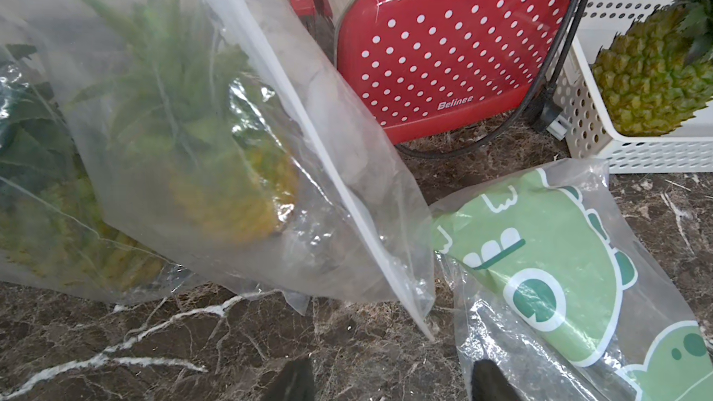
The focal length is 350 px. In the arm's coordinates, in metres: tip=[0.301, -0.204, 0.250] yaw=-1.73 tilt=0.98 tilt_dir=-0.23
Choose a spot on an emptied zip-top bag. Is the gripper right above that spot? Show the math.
Emptied zip-top bag: pixel (559, 269)
Going straight down, the gripper lands at: (364, 387)
Gap right in the picture ≈ 0.137 m
Gap up in the picture ≈ 0.069 m
Picture right, in the arm's axes = (cos(yaw), sin(yaw)) = (cos(-1.73), sin(-1.73)) = (-0.159, -0.987)
Picture up, in the arm's axes = (-sin(yaw), cos(yaw)) = (0.987, -0.159)
Move = gap right × picture right + gap up × picture up = 0.137 × (-0.159, -0.987) + 0.069 × (0.987, -0.159) = (0.046, -0.146) m
Goal = tip + move = (0.301, -0.204) + (0.046, -0.146) = (0.347, -0.350) m
Distance to move = √(0.046² + (-0.146)²) = 0.153 m
Lined up (within 0.02 m)? 0.153 ≥ 0.02, so no
